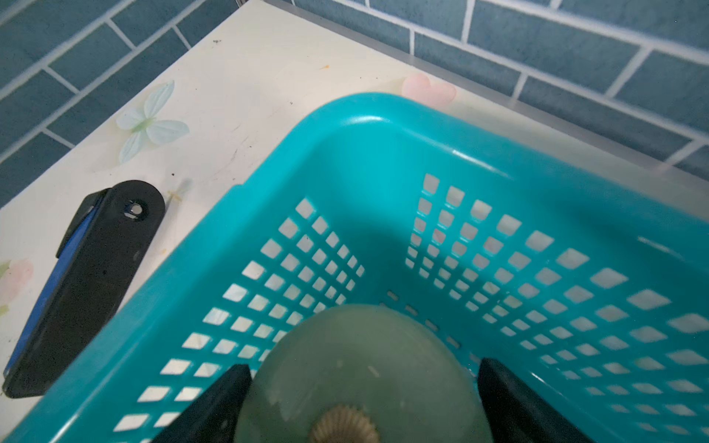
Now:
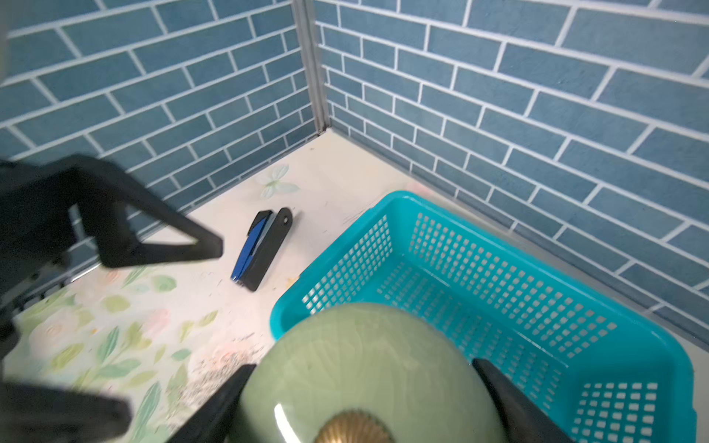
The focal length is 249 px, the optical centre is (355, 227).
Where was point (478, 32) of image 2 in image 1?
out of view
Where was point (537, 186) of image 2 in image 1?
out of view
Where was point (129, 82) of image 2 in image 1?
out of view
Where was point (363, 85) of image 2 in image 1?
out of view
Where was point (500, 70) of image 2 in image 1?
out of view
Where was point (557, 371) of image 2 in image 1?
out of view
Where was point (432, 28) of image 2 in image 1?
out of view
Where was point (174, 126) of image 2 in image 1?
out of view
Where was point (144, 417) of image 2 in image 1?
out of view
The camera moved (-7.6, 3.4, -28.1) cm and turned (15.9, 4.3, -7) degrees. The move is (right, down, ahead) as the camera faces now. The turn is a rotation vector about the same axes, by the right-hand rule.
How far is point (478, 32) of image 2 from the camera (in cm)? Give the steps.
Same point in image 1: out of view, so can't triangulate
Estimated depth ≈ 38.9 cm
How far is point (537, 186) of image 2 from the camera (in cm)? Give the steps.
Same point in image 1: out of view, so can't triangulate
Estimated depth ≈ 42.9 cm
